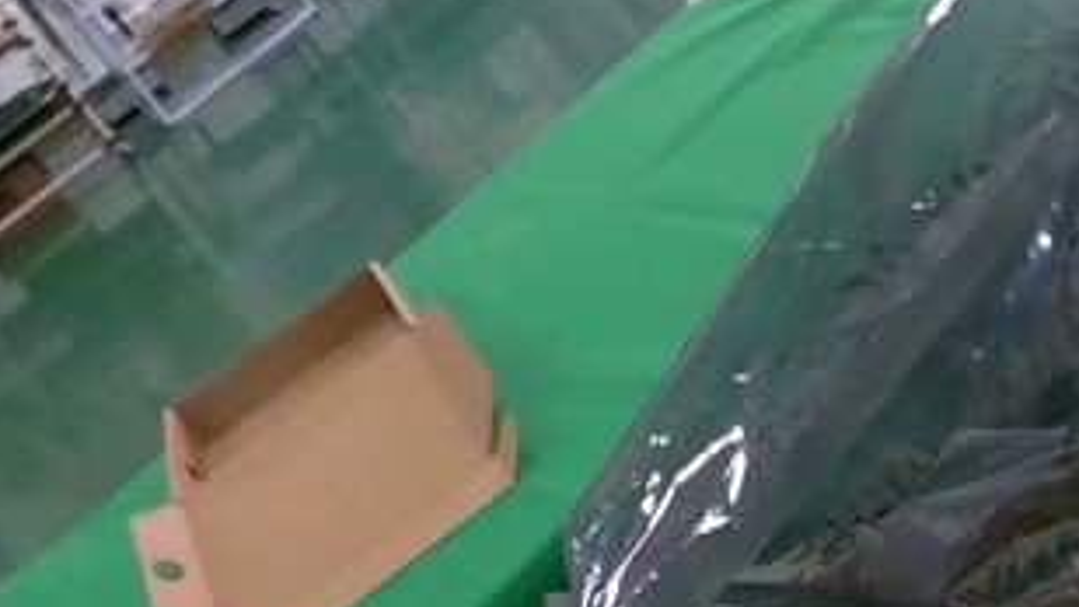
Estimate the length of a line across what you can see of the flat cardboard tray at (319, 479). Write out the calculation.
Real size ≈ 29.7 cm
Edge pixels: (147, 595), (472, 348)
Size in pixels = √((472 − 147)² + (595 − 348)²) = 408 px
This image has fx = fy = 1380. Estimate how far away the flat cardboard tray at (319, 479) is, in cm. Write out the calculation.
Distance from the camera = focal length × real size / size in pixels = 1380 × 29.7 / 408 = 100.5 cm
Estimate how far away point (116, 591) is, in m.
1.148
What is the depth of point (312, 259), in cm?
424.1
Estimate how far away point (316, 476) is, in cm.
107.8
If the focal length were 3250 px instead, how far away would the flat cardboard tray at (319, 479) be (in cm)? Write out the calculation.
Distance from the camera = focal length × real size / size in pixels = 3250 × 29.7 / 408 = 236.6 cm
